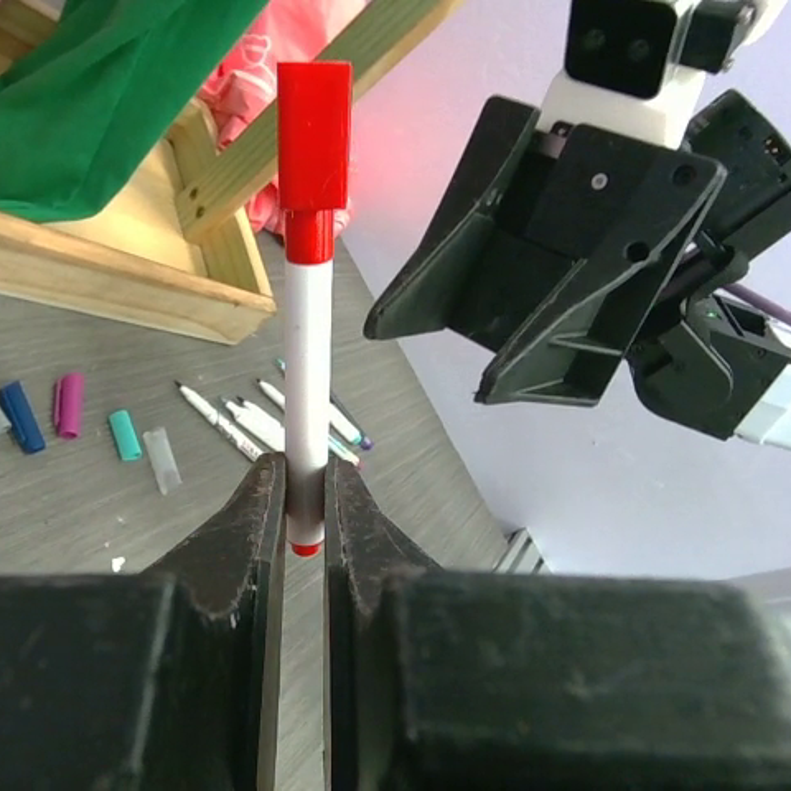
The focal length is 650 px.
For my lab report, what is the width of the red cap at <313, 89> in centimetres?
1.1 centimetres
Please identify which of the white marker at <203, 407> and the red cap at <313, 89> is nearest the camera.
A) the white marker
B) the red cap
B
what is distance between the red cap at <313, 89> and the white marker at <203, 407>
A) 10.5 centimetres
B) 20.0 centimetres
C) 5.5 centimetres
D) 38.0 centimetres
D
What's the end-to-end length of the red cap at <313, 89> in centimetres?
3.3 centimetres
